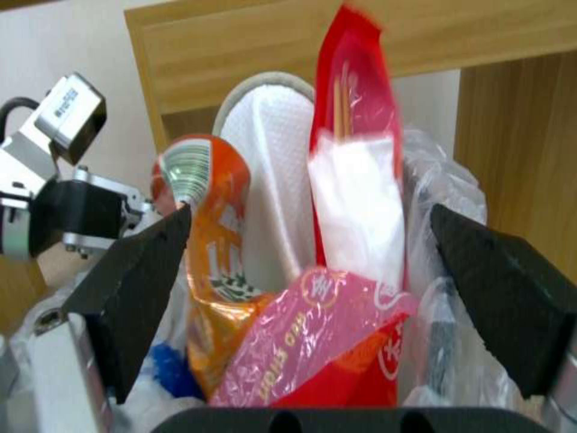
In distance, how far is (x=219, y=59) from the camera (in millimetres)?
320

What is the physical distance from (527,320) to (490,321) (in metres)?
0.01

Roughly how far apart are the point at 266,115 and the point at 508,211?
1.884 feet

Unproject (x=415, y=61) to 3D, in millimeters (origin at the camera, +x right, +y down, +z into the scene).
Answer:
(136, -123, 309)

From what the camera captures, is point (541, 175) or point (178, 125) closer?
point (178, 125)

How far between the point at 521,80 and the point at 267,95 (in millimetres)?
533

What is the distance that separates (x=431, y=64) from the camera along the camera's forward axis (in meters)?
0.31

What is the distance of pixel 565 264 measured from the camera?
0.42 meters

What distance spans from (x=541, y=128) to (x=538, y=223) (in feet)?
0.38

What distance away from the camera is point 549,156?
1.442 ft

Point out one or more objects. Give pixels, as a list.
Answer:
- red wrapper (355, 135)
- orange can (207, 217)
- white slipper (270, 175)

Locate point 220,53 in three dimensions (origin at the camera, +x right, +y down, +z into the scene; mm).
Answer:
(-73, -132, 318)

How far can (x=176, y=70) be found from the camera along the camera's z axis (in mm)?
319

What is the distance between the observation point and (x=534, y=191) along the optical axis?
0.48m

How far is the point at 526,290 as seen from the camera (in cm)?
8.0

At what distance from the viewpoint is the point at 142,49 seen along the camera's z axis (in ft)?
1.01

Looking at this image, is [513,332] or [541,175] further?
[541,175]

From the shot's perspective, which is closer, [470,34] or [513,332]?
[513,332]
